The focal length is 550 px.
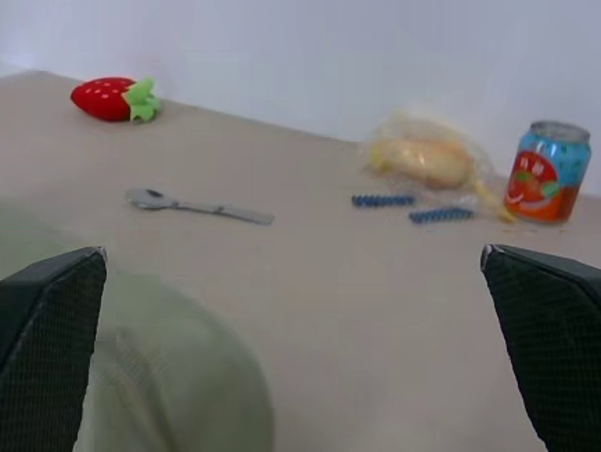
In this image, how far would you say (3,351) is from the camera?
6.2cm

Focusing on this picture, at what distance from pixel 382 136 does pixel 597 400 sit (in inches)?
22.48

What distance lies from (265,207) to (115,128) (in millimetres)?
298

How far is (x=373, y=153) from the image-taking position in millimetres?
619

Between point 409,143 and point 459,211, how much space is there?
0.089 meters

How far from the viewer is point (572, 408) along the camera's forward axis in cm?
8.1

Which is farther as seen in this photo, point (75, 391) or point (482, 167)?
point (482, 167)

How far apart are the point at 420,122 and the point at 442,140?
51 millimetres

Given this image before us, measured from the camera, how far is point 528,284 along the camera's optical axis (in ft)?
0.305

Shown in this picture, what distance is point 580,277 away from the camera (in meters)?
0.082

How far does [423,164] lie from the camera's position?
1.907 ft

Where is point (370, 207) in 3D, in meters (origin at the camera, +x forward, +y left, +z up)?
(0.572, -0.070, 0.020)

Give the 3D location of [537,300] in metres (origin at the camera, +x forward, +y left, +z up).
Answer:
(0.090, -0.037, -0.011)

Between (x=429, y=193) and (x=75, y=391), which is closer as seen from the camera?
(x=75, y=391)

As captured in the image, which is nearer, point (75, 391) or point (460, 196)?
point (75, 391)

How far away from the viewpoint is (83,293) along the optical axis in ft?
0.291

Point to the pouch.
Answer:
(180, 381)

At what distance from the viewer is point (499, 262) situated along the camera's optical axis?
0.104 metres
